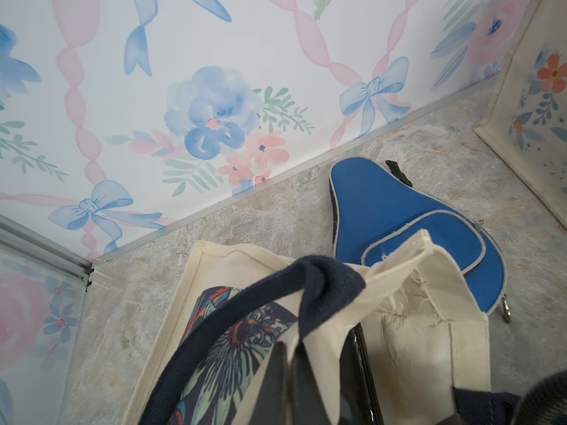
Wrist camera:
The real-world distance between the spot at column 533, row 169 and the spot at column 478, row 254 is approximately 183 mm.
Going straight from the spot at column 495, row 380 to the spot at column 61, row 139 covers 615 mm.
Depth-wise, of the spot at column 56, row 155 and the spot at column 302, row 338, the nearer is the spot at column 302, row 338.
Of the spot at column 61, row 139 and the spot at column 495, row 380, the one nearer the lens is the spot at column 495, row 380.
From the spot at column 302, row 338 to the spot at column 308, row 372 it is 14 mm.
